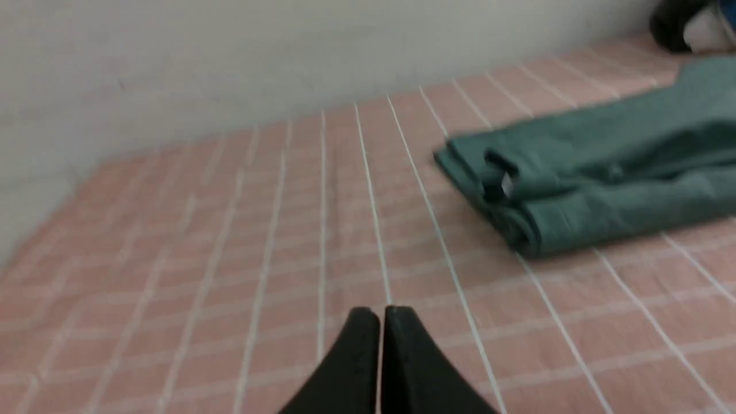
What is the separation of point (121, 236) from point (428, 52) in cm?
47.3

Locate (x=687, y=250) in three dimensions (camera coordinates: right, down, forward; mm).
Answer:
(206, 24, 340)

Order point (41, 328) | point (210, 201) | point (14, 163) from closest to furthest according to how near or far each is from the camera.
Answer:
point (41, 328)
point (210, 201)
point (14, 163)

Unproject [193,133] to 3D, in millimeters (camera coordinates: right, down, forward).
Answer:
(-261, -119, 768)

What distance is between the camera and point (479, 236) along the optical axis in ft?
1.312

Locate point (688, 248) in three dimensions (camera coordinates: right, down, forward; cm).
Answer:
(20.8, 2.3, 34.2)

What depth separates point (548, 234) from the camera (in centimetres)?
33.6

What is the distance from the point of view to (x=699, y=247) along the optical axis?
1.118 feet

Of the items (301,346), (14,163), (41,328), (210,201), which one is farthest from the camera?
(14,163)

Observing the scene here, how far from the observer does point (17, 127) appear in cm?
72.1

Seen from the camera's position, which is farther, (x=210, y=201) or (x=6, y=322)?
(x=210, y=201)

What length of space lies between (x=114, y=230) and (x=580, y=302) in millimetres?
460

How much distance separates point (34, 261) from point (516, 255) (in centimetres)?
46.3

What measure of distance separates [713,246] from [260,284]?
318mm

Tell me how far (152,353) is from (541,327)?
0.259 metres

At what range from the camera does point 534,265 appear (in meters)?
0.357

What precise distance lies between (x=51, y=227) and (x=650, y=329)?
0.594 m

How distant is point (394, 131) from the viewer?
62.7cm

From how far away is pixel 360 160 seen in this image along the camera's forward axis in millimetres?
573

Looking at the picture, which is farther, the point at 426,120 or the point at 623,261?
the point at 426,120

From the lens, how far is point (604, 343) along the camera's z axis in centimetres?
28.9

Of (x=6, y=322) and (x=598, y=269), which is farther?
(x=6, y=322)

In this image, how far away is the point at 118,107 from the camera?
0.728 metres
